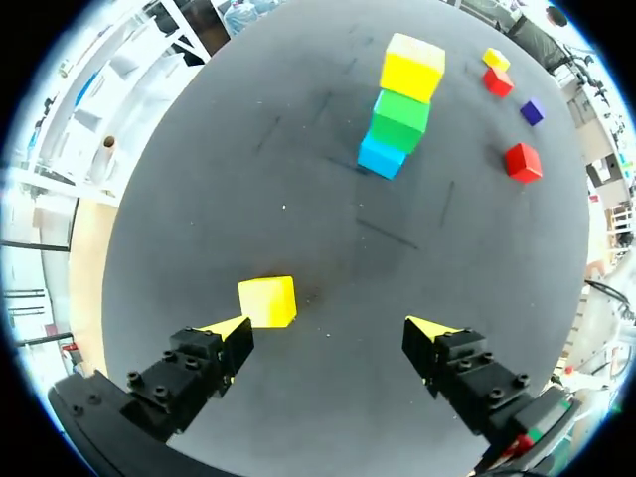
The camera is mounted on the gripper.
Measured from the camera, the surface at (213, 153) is 0.164 m away.
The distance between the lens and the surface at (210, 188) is 0.161 m.
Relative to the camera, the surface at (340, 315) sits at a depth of 0.148 m.
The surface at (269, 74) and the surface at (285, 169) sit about 0.132 m from each other.
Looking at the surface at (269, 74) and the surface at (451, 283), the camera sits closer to the surface at (451, 283).
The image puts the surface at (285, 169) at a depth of 0.158 m.
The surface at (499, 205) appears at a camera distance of 0.145 m.
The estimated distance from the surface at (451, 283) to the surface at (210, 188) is 0.220 m.
